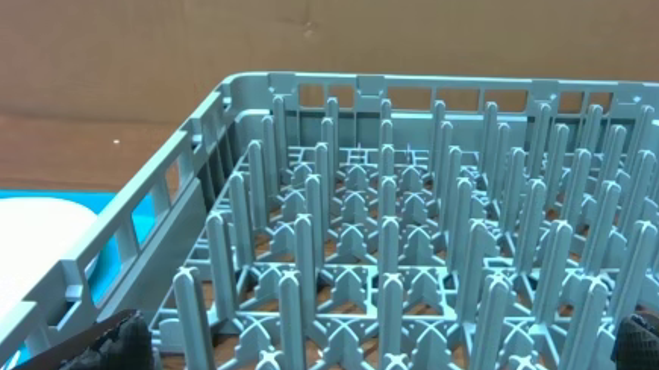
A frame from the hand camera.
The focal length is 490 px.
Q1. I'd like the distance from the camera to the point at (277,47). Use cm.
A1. 60 centimetres, roughly.

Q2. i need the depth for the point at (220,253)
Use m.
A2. About 0.31 metres.

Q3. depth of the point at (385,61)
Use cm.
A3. 58 centimetres.

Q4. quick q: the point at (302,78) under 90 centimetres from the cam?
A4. Yes

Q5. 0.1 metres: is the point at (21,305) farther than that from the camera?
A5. Yes

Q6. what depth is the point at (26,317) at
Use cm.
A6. Its depth is about 22 centimetres.

